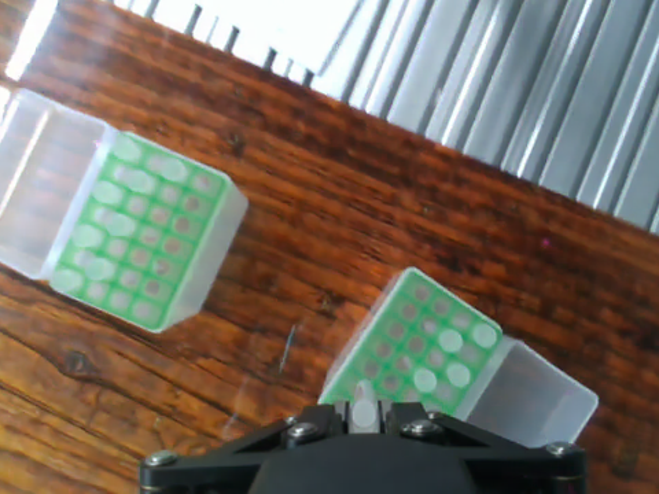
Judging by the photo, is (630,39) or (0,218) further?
(630,39)

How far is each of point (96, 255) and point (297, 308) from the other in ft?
0.644

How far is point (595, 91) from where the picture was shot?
0.595m

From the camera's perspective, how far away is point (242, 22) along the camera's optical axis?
59.9 centimetres

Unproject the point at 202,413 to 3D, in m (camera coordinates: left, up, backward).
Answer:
(0.117, -0.155, -0.589)

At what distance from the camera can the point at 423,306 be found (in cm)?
45.5

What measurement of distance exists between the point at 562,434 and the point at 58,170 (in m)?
0.505

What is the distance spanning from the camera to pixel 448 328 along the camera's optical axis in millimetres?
452

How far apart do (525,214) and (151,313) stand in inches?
13.85

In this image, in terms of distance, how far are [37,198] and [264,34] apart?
250mm

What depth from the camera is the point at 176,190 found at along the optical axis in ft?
1.505

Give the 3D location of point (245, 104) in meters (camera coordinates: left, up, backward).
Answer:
(0.080, 0.135, -0.598)

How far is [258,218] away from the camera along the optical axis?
1.950 ft

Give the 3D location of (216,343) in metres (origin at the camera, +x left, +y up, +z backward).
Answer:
(0.105, -0.090, -0.590)

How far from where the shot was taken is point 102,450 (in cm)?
58.9

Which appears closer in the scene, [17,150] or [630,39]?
[17,150]

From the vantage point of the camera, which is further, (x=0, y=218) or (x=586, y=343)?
(x=586, y=343)

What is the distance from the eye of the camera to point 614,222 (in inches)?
23.12

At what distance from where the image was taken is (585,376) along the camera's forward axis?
1.912ft

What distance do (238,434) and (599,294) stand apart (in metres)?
0.368

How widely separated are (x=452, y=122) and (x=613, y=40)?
18.1cm
